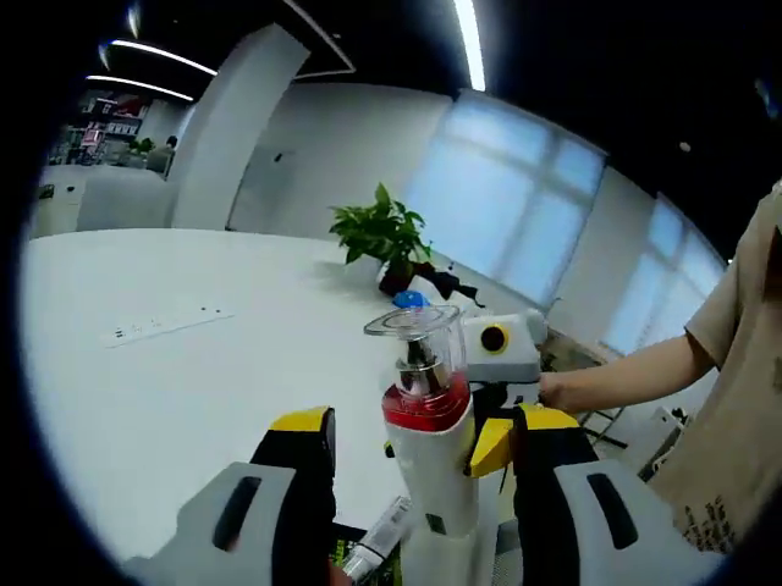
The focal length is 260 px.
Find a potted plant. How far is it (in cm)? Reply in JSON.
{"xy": [381, 231], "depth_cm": 89.0}
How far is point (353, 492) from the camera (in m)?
0.228
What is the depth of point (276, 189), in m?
2.475
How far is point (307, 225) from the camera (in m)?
2.454
